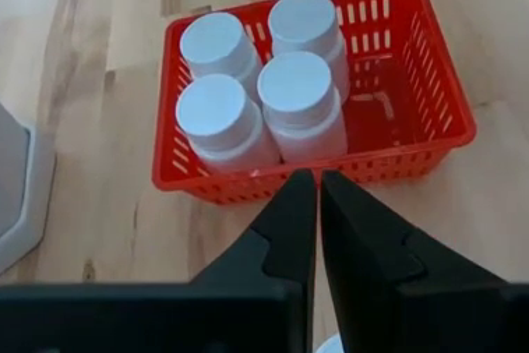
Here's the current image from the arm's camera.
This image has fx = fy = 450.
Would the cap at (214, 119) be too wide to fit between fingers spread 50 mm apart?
nope
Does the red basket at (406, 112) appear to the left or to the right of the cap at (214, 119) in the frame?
right
